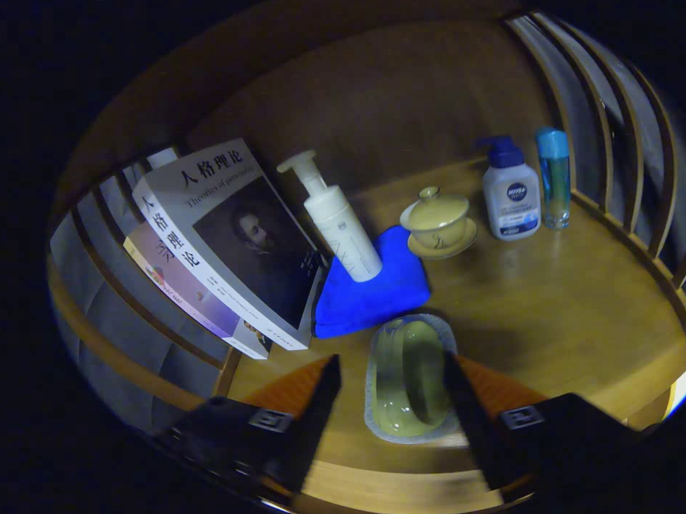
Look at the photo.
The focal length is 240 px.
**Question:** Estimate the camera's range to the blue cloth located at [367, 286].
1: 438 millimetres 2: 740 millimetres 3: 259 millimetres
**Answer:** 3

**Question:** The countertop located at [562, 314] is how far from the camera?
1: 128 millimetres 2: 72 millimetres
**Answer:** 1

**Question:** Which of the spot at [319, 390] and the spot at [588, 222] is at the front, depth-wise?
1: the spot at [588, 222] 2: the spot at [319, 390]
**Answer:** 2

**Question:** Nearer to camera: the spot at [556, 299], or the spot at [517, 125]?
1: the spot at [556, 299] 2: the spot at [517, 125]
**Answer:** 1

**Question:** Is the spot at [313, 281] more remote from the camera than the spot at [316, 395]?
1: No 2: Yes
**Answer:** 2

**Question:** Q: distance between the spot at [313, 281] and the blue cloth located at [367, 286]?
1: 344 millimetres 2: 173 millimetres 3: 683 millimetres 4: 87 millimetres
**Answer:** 4

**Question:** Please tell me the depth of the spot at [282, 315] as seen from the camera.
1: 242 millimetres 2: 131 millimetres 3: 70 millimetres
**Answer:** 1

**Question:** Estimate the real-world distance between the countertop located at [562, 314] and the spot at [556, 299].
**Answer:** 19 millimetres

